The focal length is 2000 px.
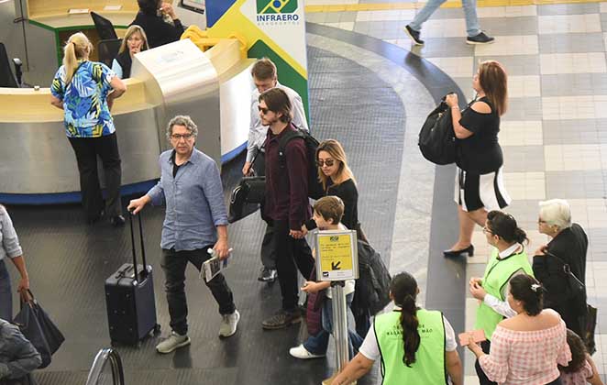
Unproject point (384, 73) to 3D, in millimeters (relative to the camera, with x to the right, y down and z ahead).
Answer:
(864, -1264, 21280)

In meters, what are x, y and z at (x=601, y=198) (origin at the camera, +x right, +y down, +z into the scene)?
(2.35, 0.05, 15.80)

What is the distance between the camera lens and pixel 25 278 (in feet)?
37.6

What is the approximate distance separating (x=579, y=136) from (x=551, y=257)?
776 cm

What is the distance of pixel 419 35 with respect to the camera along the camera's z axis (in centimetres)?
2297

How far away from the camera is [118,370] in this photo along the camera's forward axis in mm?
10399

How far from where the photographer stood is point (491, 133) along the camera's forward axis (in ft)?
43.5

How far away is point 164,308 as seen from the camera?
43.8ft

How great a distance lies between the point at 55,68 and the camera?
76.6 ft

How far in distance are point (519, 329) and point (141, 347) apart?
157 inches

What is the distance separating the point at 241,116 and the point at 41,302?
4546mm

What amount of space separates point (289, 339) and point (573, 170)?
5105 mm

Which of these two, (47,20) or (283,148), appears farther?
(47,20)

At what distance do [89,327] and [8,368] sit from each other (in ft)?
10.8

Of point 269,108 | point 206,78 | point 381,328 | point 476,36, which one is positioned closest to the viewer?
point 381,328

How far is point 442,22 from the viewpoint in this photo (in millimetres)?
24287

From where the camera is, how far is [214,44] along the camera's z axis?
712 inches

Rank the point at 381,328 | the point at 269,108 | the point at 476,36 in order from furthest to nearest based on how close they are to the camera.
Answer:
the point at 476,36, the point at 269,108, the point at 381,328

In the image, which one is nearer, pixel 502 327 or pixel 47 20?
pixel 502 327

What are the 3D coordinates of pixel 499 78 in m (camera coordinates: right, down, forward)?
(1.27, -0.74, 12.93)

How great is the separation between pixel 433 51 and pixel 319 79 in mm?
1811

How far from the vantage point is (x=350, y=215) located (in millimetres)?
11612
